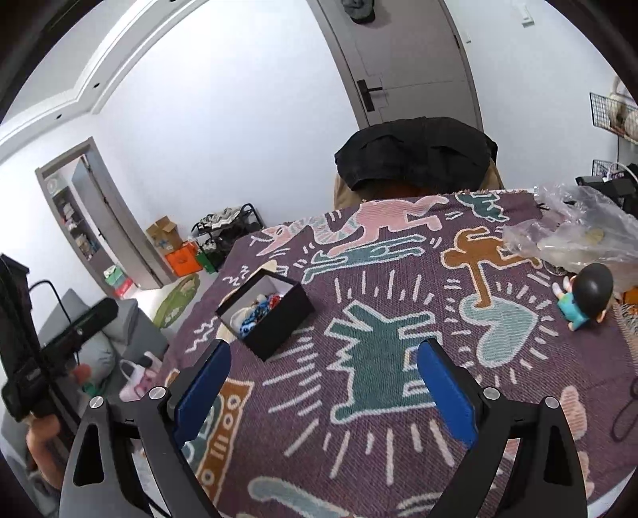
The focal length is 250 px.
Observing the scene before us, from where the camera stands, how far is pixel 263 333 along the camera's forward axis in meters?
0.32

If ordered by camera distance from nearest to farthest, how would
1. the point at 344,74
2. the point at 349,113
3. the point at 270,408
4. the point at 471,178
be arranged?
1. the point at 270,408
2. the point at 471,178
3. the point at 344,74
4. the point at 349,113

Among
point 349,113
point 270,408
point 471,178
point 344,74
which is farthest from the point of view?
point 349,113

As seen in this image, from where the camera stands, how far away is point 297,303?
1.167 ft

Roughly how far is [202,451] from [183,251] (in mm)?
2517

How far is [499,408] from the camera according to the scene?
2.16 inches

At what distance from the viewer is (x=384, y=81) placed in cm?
119.0

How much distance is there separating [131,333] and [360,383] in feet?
5.16

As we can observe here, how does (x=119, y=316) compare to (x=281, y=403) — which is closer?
(x=281, y=403)

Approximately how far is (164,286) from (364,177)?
2.87 m

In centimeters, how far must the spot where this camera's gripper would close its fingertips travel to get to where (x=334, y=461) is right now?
17.0

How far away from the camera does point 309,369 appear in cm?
30.1

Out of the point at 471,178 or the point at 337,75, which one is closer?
the point at 471,178

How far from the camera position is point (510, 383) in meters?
0.19

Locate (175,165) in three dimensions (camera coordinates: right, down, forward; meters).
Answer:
(-1.353, -1.004, 1.800)

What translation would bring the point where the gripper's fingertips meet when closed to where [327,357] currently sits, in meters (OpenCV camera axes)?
(0.005, 0.071, 0.178)

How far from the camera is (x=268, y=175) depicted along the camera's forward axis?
1.81 metres

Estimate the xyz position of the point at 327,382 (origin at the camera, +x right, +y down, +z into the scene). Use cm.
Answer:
(0.6, 13.1, 27.9)

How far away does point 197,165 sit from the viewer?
5.886ft

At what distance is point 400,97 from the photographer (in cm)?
124.7

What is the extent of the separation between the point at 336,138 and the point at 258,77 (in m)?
0.75

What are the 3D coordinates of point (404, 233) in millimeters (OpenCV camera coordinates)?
(159, -81, 460)

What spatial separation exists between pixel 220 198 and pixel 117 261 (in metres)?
2.28

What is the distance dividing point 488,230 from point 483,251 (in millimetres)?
68

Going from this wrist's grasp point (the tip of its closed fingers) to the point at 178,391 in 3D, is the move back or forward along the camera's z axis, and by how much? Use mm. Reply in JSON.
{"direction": "back", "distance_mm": 59}

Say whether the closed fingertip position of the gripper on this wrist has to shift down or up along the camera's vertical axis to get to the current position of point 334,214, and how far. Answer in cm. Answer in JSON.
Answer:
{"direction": "up", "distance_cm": 17.8}
